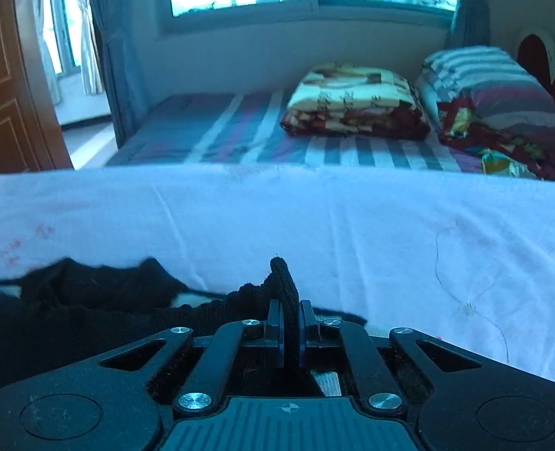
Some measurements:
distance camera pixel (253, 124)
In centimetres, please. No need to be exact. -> 121 centimetres
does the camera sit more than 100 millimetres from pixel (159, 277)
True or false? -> true
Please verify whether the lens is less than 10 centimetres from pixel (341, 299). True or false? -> false
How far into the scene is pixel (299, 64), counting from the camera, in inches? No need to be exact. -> 59 inches
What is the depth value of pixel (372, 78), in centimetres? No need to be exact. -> 115 centimetres
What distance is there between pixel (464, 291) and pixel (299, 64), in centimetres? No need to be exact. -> 157 centimetres
